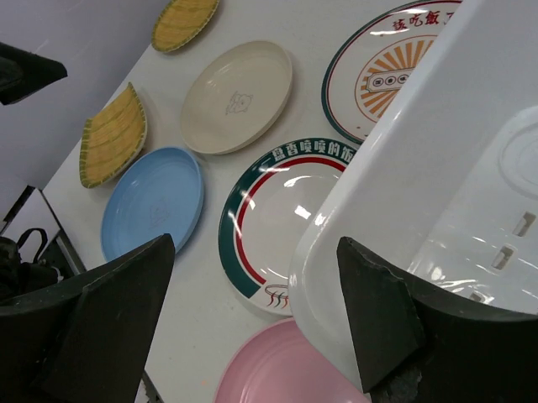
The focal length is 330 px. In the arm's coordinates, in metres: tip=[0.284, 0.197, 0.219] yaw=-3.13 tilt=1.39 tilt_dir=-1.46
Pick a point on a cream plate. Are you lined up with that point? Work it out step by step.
Cream plate: at (239, 94)
Spot straight below the gripper: (286, 262)
Offset right in the picture ≈ -0.145 m
Offset up in the picture ≈ 0.332 m
Picture right, in the arm's axes = (cos(yaw), sin(yaw)) = (cos(-3.13), sin(-3.13)) = (-1.000, -0.012)
Picture up, in the arm's axes = (-sin(yaw), cos(yaw)) = (0.012, -1.000)
Move = offset right · picture right + offset up · picture up = -0.145 · (-1.000, -0.012) + 0.332 · (0.012, -1.000) = (0.149, -0.330) m
Target = tip + move = (0.284, 0.197) + (0.149, -0.330) = (0.433, -0.133) m
Length of the move = √(0.149² + (-0.330)²) = 0.362 m
Lined up (within 0.02 m)? 0.362 ≥ 0.02, so no
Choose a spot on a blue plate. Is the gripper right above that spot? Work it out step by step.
Blue plate: at (155, 201)
Spot straight below the gripper: (286, 262)
Offset right in the picture ≈ -0.294 m
Offset up in the picture ≈ 0.186 m
Picture right, in the arm's axes = (cos(yaw), sin(yaw)) = (cos(-3.13), sin(-3.13)) = (-1.000, -0.012)
Picture up, in the arm's axes = (-sin(yaw), cos(yaw)) = (0.012, -1.000)
Move = offset right · picture right + offset up · picture up = -0.294 · (-1.000, -0.012) + 0.186 · (0.012, -1.000) = (0.296, -0.182) m
Target = tip + move = (0.284, 0.197) + (0.296, -0.182) = (0.580, 0.015) m
Length of the move = √(0.296² + (-0.182)²) = 0.347 m
Lined up (within 0.02 m)? 0.347 ≥ 0.02, so no
